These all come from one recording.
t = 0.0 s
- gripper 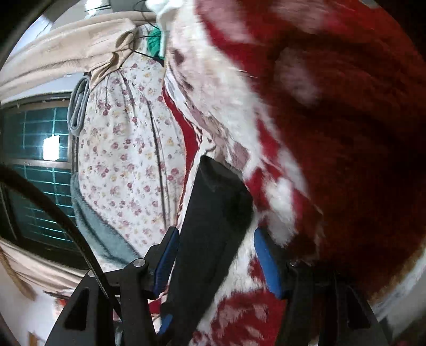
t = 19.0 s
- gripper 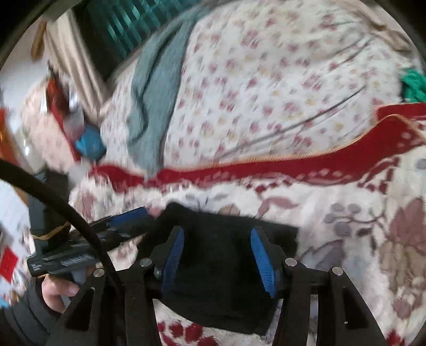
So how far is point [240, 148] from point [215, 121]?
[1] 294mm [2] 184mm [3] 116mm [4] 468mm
[3]
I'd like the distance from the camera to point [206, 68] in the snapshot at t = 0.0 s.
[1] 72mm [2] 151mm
[1]
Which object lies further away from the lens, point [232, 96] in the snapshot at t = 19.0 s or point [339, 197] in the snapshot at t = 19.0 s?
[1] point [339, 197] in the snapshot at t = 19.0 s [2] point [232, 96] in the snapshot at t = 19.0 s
[2]
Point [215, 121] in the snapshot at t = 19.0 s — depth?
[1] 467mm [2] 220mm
[1]
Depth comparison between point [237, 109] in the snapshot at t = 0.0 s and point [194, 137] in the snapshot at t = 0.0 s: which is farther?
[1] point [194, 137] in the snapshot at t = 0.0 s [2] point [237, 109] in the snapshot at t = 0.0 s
[1]
